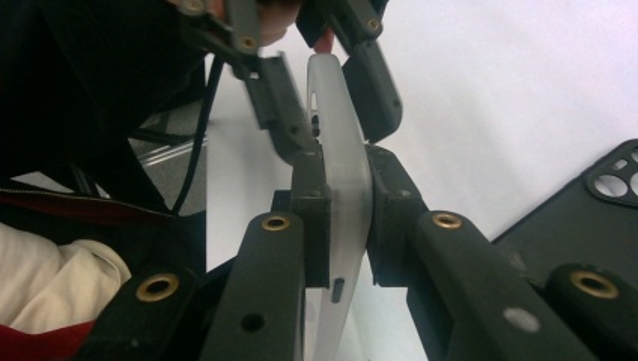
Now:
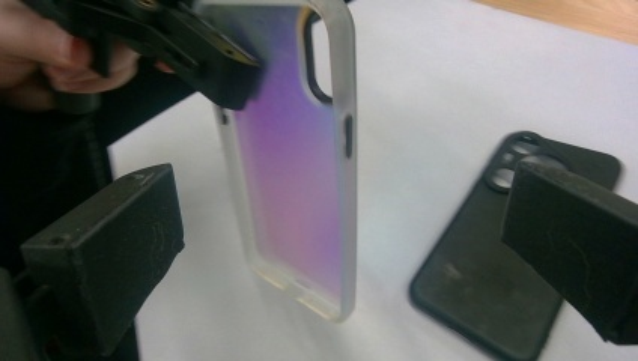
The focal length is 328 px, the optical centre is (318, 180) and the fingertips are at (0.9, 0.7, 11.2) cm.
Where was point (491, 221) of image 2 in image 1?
[576, 225]
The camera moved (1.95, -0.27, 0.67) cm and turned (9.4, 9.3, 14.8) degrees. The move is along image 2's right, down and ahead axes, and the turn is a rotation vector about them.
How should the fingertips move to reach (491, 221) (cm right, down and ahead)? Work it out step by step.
Match in image 1: (576, 225)
Lens distortion: small, but the point shifts too little to triangulate reliably
Depth ~ 22.4 cm
Right of the camera = (x - centre x) * depth / focal length = (491 - 318) * 22.4 / 328 = 11.8 cm
Down from the camera = (y - centre y) * depth / focal length = (221 - 180) * 22.4 / 328 = 2.8 cm
Offset = (right, down, depth) - fingertips = (11.8, 2.8, 22.4) - (0.9, 0.7, 11.2) = (10.9, 2.1, 11.2) cm
Would the fingertips close on that exact spot? no
